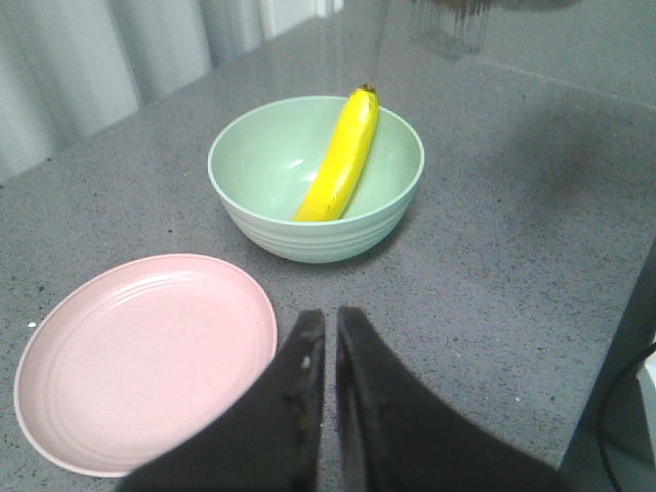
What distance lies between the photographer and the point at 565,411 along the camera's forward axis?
1.233ft

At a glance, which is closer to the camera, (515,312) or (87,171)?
(515,312)

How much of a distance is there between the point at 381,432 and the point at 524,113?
0.682 m

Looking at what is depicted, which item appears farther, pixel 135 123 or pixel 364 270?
pixel 135 123

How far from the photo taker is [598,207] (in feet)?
1.755

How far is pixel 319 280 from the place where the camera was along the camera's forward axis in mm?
471

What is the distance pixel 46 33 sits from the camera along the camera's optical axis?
59.3 centimetres

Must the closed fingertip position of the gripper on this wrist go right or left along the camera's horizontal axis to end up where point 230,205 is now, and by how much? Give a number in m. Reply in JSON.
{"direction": "left", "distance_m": 0.080}

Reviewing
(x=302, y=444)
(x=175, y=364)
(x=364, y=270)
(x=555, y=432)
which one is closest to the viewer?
(x=302, y=444)

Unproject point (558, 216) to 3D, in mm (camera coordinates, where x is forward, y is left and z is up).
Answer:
(527, -238, 9)

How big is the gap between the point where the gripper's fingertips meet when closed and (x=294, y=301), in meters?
0.340

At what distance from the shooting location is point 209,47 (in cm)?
80.2

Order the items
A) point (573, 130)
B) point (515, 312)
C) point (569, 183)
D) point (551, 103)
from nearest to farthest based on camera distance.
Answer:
1. point (515, 312)
2. point (569, 183)
3. point (573, 130)
4. point (551, 103)

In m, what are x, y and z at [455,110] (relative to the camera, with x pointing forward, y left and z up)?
(0.687, -0.172, 0.156)

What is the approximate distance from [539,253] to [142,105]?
56.7 cm

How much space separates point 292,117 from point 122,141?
25.8cm

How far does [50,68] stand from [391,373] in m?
0.671

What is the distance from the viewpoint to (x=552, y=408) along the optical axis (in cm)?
37.8

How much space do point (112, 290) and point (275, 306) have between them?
0.471ft

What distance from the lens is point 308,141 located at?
541 mm

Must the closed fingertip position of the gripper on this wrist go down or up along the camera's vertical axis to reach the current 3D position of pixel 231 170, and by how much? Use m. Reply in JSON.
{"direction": "up", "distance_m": 0.085}

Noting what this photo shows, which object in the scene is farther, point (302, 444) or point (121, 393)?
point (121, 393)

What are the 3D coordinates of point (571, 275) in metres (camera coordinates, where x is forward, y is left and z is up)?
(0.470, -0.224, -0.046)

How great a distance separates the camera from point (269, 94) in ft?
2.414

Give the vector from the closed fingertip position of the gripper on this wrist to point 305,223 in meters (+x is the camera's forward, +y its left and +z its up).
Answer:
(0.268, 0.017, 0.034)

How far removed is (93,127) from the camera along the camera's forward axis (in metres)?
0.691

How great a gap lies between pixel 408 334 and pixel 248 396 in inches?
14.41
